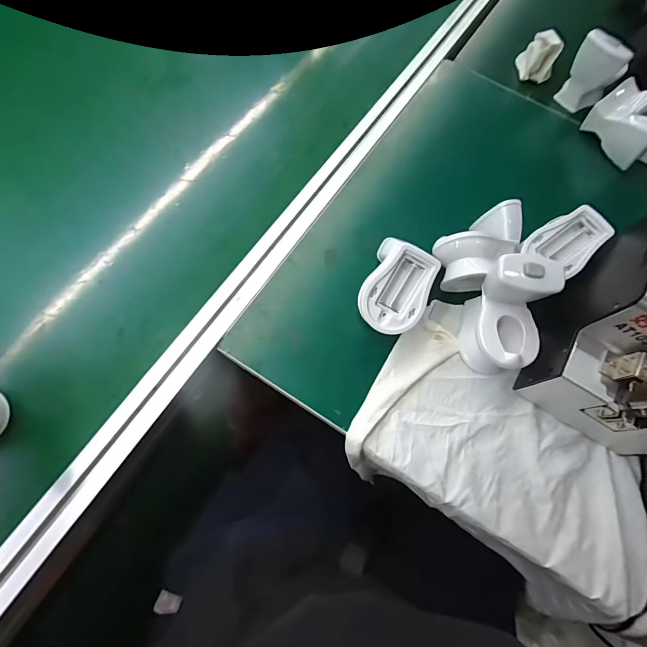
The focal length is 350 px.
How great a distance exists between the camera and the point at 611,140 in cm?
50.3

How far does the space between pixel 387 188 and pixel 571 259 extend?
1.627 feet

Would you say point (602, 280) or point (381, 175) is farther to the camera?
point (381, 175)

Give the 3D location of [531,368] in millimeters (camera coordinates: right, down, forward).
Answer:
(216, 47, 364)

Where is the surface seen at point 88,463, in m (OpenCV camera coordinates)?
(-0.229, 0.136, 0.340)

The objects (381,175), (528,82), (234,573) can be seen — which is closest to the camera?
(234,573)

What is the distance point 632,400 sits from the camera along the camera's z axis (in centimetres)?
31.4

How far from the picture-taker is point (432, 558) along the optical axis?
524 millimetres

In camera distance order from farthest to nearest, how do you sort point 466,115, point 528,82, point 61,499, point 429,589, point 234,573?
point 466,115
point 528,82
point 429,589
point 234,573
point 61,499

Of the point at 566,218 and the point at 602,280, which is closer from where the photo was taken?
the point at 602,280

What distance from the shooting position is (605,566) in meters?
0.330

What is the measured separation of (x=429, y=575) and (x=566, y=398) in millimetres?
340

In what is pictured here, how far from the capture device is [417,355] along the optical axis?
15.32 inches

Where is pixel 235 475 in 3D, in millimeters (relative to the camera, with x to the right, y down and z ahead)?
(-124, 214, 493)

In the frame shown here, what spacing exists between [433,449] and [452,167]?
0.587m

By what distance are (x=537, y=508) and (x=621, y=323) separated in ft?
0.639

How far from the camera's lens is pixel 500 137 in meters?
0.626

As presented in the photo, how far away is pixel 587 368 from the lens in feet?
1.043

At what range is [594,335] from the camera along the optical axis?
1.065 ft

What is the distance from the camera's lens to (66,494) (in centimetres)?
32.9

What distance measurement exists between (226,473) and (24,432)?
23.8 cm

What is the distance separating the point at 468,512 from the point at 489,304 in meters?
0.210

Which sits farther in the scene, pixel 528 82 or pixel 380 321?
pixel 528 82
